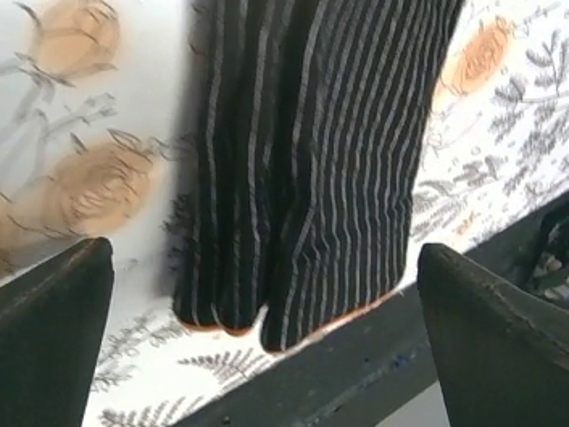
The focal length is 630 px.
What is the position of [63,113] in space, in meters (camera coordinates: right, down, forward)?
(-0.047, -0.021, 0.133)

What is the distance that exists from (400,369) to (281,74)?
24.9cm

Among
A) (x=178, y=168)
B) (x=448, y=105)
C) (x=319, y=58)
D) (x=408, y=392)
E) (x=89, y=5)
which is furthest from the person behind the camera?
(x=408, y=392)

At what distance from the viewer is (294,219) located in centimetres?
16.0

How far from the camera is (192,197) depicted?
173 millimetres

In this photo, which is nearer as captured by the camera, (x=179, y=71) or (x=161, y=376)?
(x=179, y=71)

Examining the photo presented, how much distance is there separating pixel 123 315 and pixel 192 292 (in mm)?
24

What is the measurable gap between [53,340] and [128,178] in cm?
5.3

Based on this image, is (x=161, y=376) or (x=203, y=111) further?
(x=161, y=376)

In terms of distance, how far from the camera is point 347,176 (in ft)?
0.58

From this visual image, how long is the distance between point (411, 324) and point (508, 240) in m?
0.07

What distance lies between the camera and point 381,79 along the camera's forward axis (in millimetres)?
168

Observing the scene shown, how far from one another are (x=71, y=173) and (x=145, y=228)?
3.1 centimetres

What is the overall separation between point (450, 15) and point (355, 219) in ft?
0.21

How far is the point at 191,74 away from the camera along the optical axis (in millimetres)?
149

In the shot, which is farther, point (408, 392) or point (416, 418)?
point (416, 418)

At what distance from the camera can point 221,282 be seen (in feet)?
0.55

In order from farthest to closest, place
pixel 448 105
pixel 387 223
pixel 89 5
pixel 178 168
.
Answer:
pixel 448 105, pixel 387 223, pixel 178 168, pixel 89 5

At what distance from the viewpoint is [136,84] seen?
0.14 meters

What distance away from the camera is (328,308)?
0.602ft

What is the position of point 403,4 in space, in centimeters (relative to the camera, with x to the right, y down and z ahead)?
(3.0, -5.3, 15.9)

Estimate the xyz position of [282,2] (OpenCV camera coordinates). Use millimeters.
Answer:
(0, -45, 133)

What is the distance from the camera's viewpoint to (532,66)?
0.837 feet
